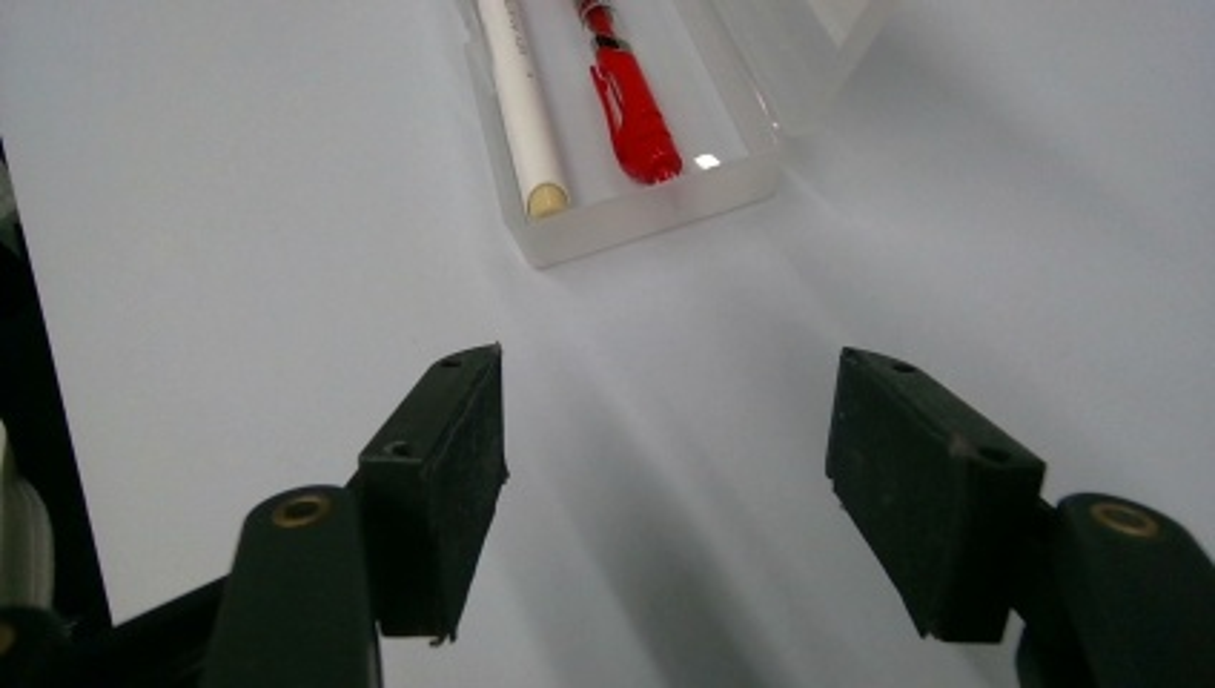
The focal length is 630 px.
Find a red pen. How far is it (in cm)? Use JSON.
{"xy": [651, 164], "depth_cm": 16.7}
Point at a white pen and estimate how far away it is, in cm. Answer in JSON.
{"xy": [517, 81], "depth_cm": 19.0}
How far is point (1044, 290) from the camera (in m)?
0.14
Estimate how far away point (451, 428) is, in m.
0.08
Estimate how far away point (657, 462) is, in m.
0.14
